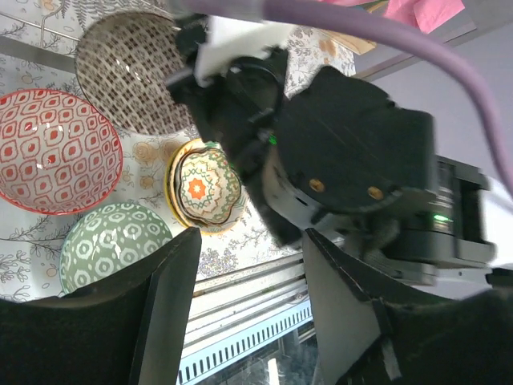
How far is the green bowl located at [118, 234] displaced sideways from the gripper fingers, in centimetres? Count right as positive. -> -15.4
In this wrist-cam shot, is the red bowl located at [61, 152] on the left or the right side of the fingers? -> left
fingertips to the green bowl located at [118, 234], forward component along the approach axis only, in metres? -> 0.111
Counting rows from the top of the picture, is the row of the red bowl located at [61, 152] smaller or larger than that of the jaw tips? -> smaller
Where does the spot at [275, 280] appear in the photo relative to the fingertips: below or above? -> below
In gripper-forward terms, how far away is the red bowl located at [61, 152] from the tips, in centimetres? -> 16.4
